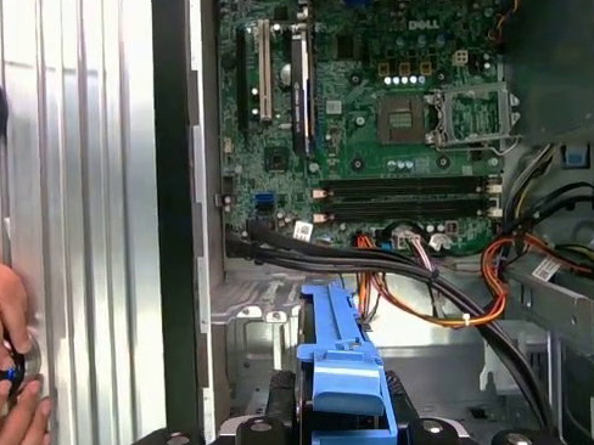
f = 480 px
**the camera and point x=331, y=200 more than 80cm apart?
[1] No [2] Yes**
1

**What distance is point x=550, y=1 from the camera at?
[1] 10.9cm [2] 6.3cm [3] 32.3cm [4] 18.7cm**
3

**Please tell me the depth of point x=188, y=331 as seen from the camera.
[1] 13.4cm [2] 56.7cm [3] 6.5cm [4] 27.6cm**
4

